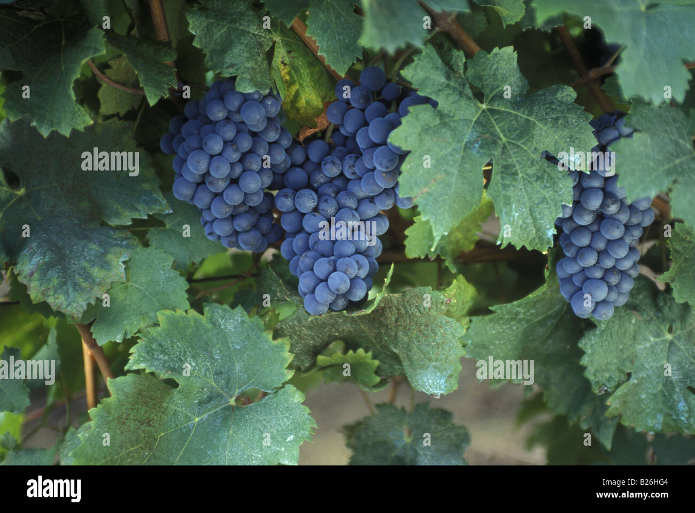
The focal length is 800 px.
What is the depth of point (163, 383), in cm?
55.3
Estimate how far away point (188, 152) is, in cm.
50.6
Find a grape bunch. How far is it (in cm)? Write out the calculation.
Location: (344, 194)
Endpoints: (313, 313), (375, 67)
Span in the image = √((375 - 313)² + (313 - 67)²) = 254 px
Actual span ≈ 15.8 cm
Depth = focal length · actual span / span in the image = 800 · 15.8 / 254 = 49.8 cm
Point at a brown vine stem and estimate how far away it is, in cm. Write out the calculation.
Location: (583, 68)
Endpoints: (558, 25), (609, 111)
Span in the image = √((609 - 558)² + (111 - 25)²) = 100 px
Actual span ≈ 7.0 cm
Depth = focal length · actual span / span in the image = 800 · 7.0 / 100 = 56.0 cm
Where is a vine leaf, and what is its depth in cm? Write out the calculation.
Location: (199, 397)
Endpoints: (80, 433), (291, 374)
Span in the image = √((291 - 80)² + (433 - 374)²) = 219 px
Actual span ≈ 14.8 cm
Depth = focal length · actual span / span in the image = 800 · 14.8 / 219 = 54.1 cm
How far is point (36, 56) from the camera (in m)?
0.487
